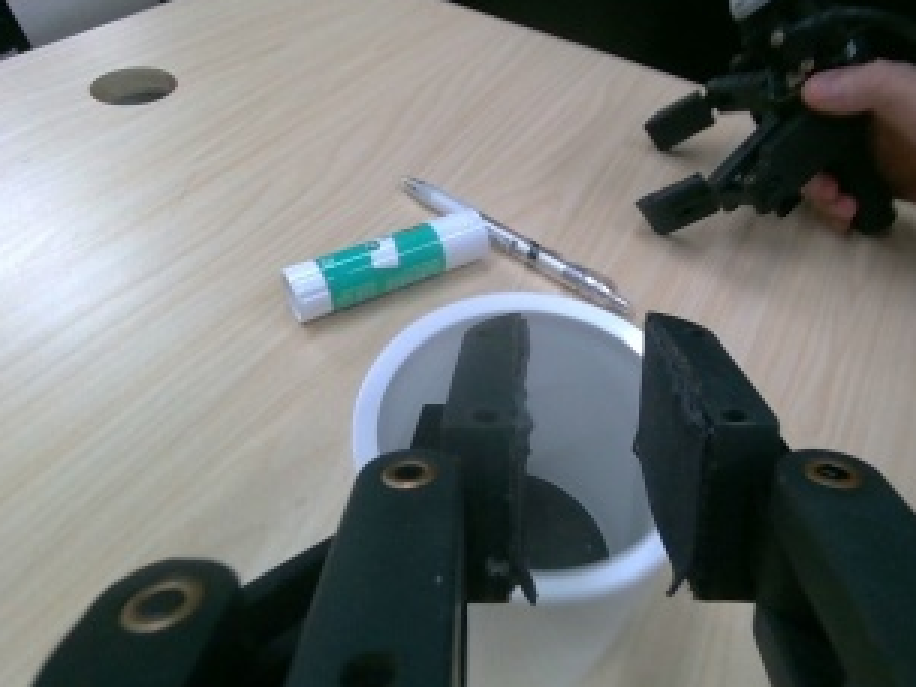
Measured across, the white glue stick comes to 23 millimetres.
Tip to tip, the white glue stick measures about 95 millimetres.
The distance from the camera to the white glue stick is 295 millimetres.
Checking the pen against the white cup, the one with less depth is the white cup.
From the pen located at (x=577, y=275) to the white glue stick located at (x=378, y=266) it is 96 millimetres.
